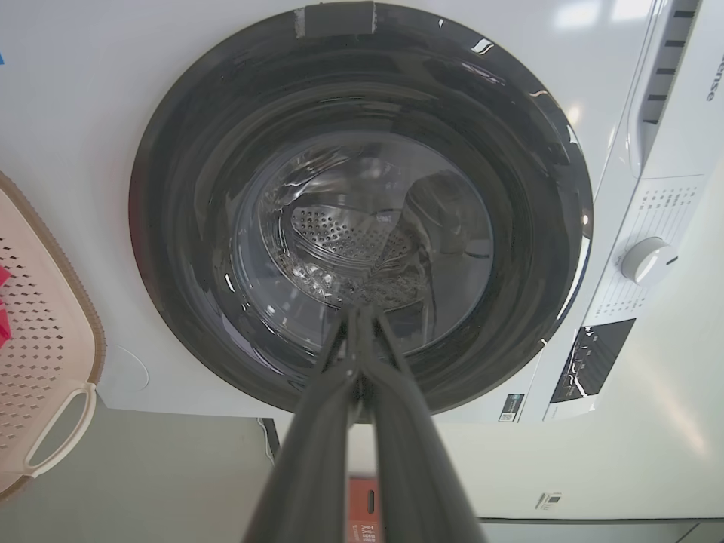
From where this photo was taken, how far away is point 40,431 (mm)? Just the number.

415

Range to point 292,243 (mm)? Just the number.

502

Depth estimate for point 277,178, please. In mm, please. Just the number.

446

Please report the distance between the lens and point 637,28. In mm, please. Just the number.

364

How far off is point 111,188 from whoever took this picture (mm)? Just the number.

451

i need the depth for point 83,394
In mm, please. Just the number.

467

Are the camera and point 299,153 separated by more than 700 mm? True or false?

false

